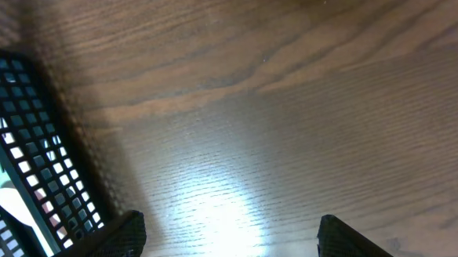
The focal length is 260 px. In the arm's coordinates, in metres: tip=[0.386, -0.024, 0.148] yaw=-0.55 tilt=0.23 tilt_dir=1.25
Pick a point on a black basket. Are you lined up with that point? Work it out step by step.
Black basket: at (30, 142)
Where the gripper would land: (239, 142)
Gap right in the picture ≈ -0.175 m
Gap up in the picture ≈ 0.006 m
Picture right, in the arm's axes = (cos(yaw), sin(yaw)) = (cos(-0.55), sin(-0.55)) = (0.853, -0.523)
Picture up, in the arm's axes = (-sin(yaw), cos(yaw)) = (0.523, 0.853)
Move = gap right × picture right + gap up × picture up = -0.175 × (0.853, -0.523) + 0.006 × (0.523, 0.853) = (-0.146, 0.097) m
New position = tip + move = (0.386, -0.024) + (-0.146, 0.097) = (0.240, 0.073) m
Length of the move = √((-0.146)² + 0.097²) = 0.175 m
Lined up (within 0.02 m)? 0.175 ≥ 0.02, so no
